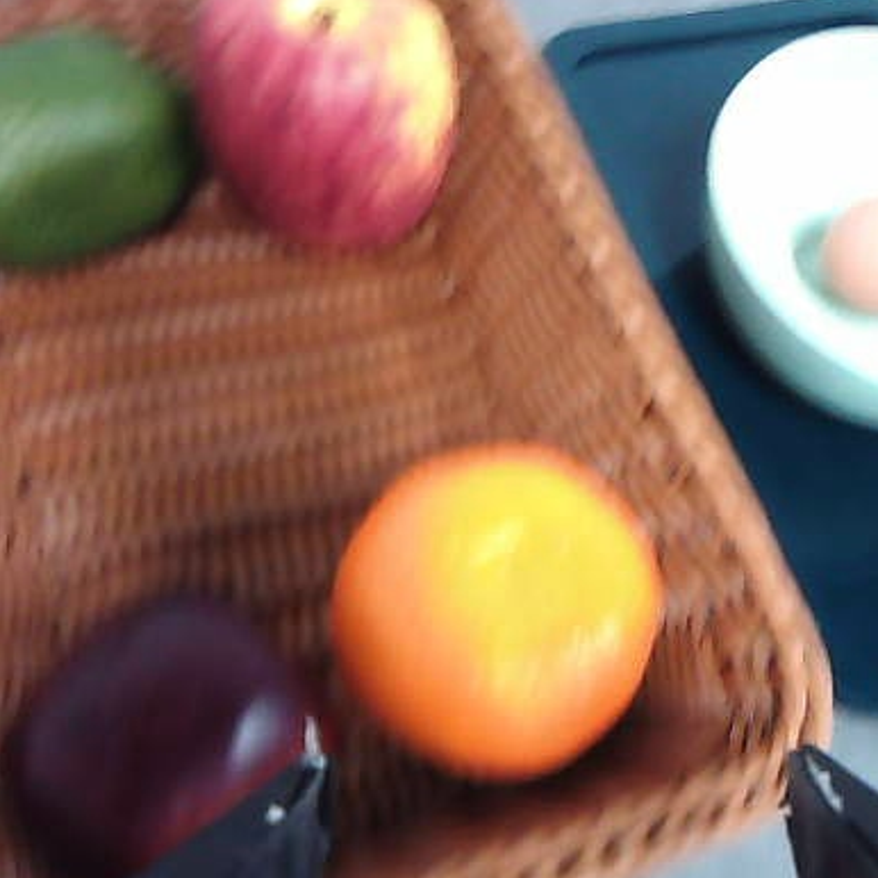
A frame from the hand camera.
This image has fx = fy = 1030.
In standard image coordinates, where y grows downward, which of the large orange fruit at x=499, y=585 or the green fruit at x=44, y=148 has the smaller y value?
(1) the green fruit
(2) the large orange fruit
1
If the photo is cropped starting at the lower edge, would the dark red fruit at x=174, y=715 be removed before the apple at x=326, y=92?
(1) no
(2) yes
2
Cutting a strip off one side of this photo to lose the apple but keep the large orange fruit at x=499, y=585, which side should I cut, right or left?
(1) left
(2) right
1
